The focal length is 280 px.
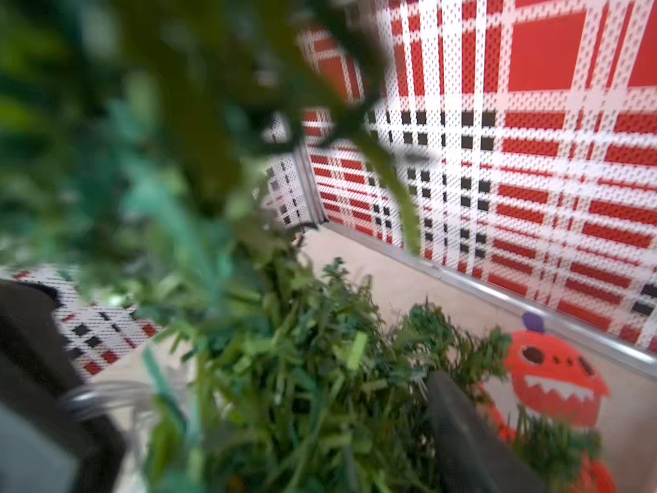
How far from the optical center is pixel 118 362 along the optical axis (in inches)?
22.33

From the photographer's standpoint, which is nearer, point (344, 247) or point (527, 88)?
point (527, 88)

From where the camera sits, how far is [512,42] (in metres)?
0.31

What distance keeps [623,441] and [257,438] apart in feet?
1.43

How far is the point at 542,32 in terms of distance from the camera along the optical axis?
289 millimetres

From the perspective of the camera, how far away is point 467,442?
0.224 feet

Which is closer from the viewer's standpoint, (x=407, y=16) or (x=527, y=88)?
(x=527, y=88)

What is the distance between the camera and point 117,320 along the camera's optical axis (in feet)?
1.97

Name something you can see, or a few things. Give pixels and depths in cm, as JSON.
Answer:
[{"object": "orange monster toy", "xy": [556, 380], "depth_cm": 26.8}]

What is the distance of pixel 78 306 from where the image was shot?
21.77 inches

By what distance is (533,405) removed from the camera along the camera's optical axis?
26.5 cm

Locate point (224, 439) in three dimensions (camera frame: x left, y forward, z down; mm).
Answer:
(26, 72, 45)

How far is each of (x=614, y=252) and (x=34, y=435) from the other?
538mm

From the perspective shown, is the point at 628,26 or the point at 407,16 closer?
the point at 628,26

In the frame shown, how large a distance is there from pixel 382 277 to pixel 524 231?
26.4cm

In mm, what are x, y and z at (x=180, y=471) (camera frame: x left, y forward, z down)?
(33, 65, 47)

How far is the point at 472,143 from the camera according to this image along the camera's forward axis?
0.42 meters

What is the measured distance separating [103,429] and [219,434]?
32 millimetres
